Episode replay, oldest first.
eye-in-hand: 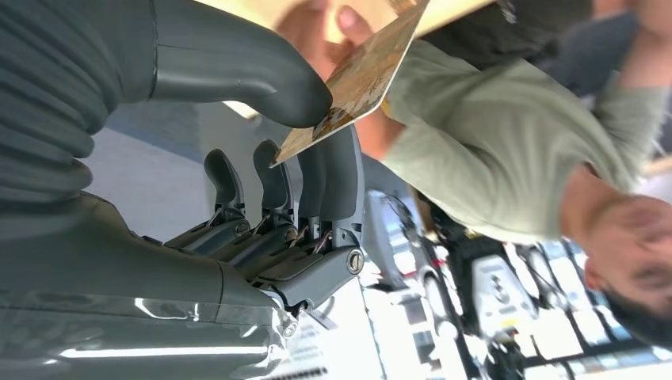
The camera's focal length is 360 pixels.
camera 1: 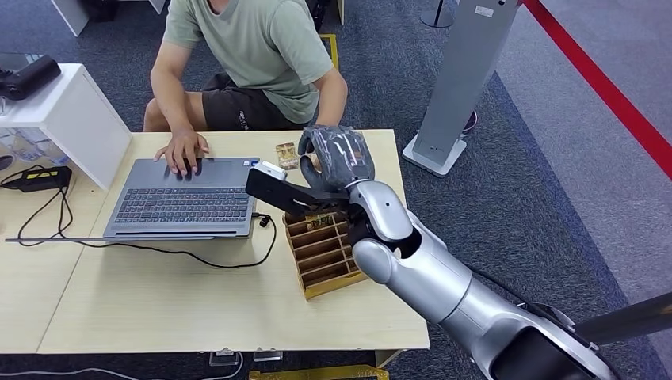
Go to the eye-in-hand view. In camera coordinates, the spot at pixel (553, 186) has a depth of 59 cm.
